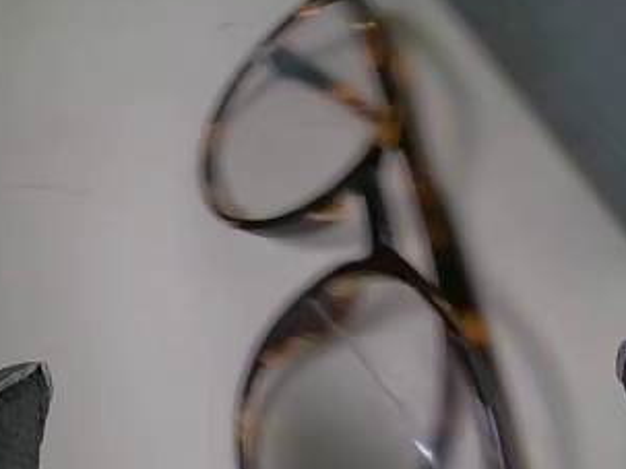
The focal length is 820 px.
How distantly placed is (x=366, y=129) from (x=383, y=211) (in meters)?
0.02

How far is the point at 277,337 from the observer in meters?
0.16

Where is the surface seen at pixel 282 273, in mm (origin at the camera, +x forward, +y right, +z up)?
(173, -7, -8)

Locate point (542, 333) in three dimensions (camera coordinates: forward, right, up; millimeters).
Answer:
(158, 43, -19)

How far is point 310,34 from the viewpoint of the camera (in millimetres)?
206

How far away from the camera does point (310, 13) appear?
0.21m

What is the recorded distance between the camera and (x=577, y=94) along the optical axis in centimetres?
18.4

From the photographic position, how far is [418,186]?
0.17 m

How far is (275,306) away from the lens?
0.17m

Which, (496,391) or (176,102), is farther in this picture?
(176,102)

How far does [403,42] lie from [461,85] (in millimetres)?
19

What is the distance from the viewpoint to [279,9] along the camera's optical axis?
0.696 feet

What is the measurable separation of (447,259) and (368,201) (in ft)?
0.07

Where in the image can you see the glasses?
(368, 399)

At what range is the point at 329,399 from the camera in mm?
157
